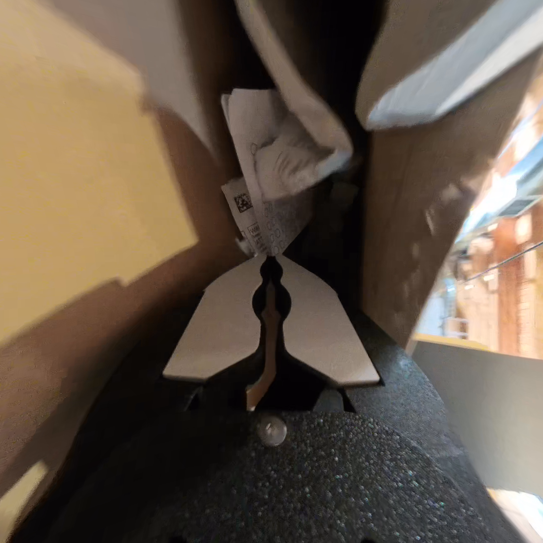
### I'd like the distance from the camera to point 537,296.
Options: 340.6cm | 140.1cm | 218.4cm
340.6cm

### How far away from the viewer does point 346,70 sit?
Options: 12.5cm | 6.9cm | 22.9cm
6.9cm

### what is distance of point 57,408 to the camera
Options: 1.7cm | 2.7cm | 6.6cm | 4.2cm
6.6cm

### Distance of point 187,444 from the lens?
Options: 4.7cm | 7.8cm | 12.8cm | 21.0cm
4.7cm

